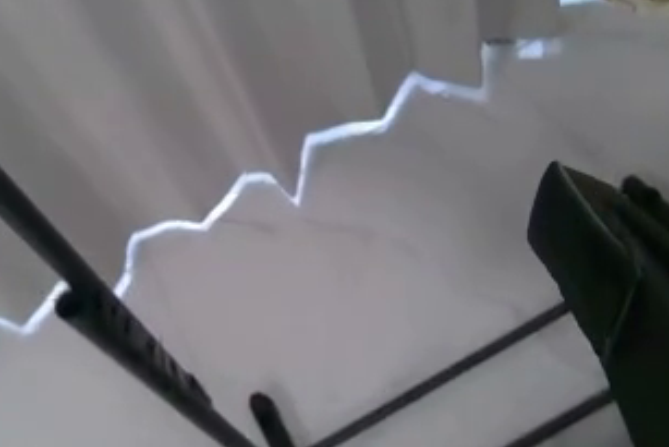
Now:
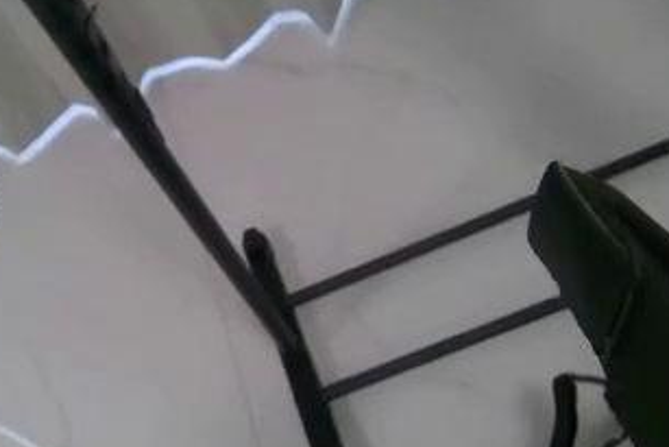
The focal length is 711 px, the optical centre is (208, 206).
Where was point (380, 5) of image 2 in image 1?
[334, 162]
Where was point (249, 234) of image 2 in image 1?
[255, 399]
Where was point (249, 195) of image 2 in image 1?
[245, 355]
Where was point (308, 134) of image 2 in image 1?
[290, 291]
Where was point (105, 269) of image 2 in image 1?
[127, 438]
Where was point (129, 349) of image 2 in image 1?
out of view
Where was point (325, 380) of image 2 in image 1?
out of view
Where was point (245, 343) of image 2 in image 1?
out of view
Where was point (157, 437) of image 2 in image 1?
out of view
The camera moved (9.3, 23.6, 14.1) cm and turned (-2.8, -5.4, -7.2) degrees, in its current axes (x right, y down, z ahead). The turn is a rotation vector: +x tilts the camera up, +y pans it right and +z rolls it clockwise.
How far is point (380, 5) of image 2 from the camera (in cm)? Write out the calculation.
In image 1: (334, 162)
Lens distortion: small
Without the rotation = (334, 162) rotated by (2.8, 5.4, 7.2) degrees = (412, 147)
Disparity in y = 147 - 5 = 142 px
Pixels from centre = 147 - 206 = -59 px
Depth = (focal length · move down - pixels from centre · move ahead) / disparity = (711 · 23.6 - (-59) · 14.1) / 142 = (16779.6 - (-831.9)) / 142 = 17611.5 / 142 = 124.0 cm
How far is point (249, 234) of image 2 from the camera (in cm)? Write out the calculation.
In image 1: (255, 399)
Lens distortion: small
Without the rotation = (255, 399) rotated by (2.8, 5.4, 7.2) degrees = (299, 372)
Disparity in y = 372 - 234 = 138 px
Pixels from centre = 372 - 206 = 166 px
Depth = (focal length · move down - pixels from centre · move ahead) / disparity = (711 · 23.6 - 166 · 14.1) / 138 = (16779.6 - 2340.6) / 138 = 14439 / 138 = 104.6 cm
